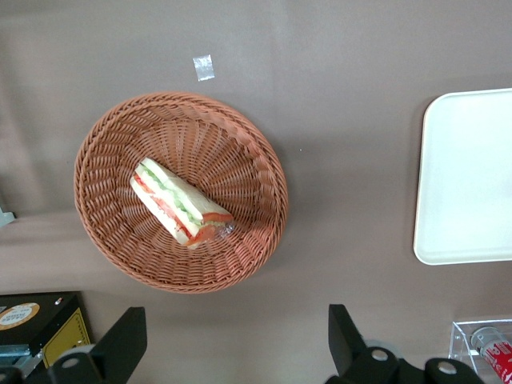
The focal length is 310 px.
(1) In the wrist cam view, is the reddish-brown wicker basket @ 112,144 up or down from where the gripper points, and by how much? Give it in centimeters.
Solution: up by 8 cm
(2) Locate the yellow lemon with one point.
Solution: not found
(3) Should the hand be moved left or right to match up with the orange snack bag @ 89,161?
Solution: no orange snack bag in this image
